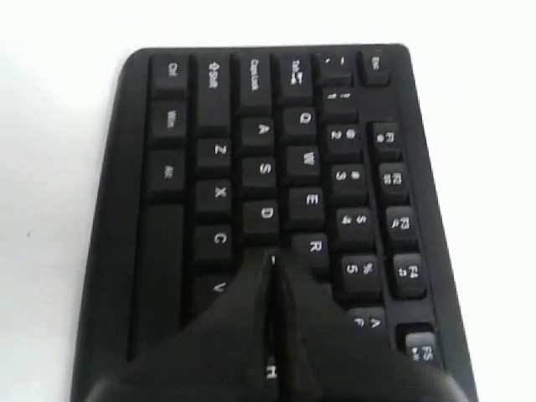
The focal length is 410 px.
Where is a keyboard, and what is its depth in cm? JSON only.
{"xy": [270, 148], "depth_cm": 17.9}
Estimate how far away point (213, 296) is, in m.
0.155
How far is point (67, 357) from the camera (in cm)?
16.3
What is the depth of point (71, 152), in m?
0.192
